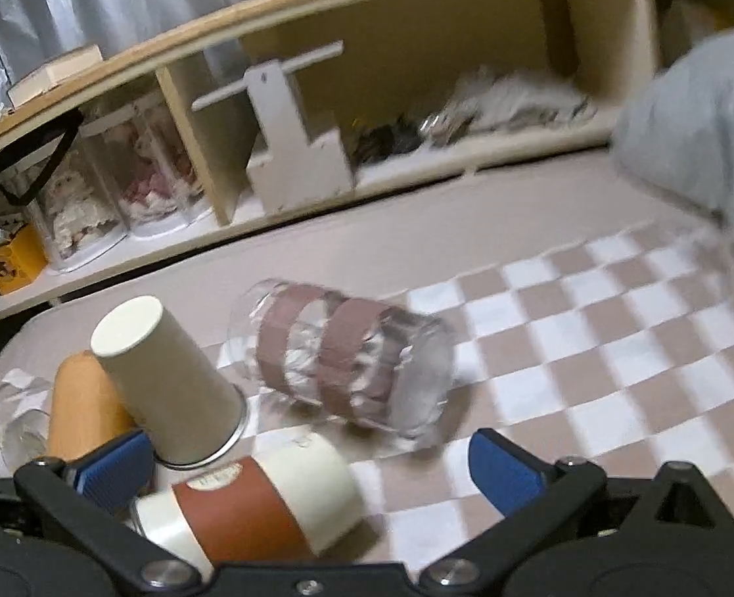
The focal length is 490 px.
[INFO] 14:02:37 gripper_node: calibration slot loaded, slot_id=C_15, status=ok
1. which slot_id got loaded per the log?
The loaded slot_id is C_15.
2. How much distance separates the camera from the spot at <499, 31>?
The camera is 74.6 centimetres from the spot at <499, 31>.
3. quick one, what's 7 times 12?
7 times 12 is 84.
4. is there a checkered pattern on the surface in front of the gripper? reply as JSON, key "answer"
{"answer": "yes"}
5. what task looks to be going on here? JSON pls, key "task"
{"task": "probably picking up or sorting cups"}
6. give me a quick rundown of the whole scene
Several cups, some upright and some on their sides, sit on a surface with a brown and white checkered cloth, in front of a black gripper with blue pads. Behind them is a low wooden shelf holding clear containers, a white upright object and some grey clutter. A grey fabric-like shape sits at the right edge.
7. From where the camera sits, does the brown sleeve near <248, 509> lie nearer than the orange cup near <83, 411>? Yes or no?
yes
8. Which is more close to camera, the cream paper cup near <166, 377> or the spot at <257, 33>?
The cream paper cup near <166, 377> is the nearer one.
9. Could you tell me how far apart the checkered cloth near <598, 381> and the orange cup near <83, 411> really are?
Estimated: 32.3 centimetres.
